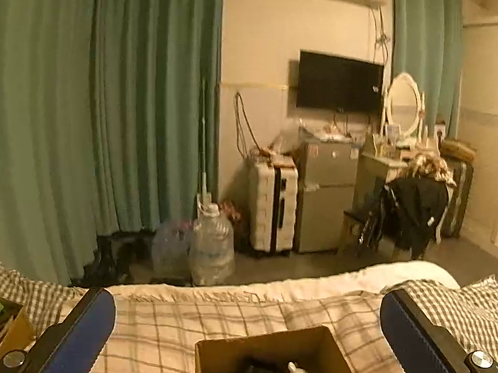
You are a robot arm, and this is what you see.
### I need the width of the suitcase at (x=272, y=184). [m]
~0.30 m.

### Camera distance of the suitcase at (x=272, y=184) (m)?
~2.05 m.

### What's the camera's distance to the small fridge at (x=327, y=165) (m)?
~2.11 m.

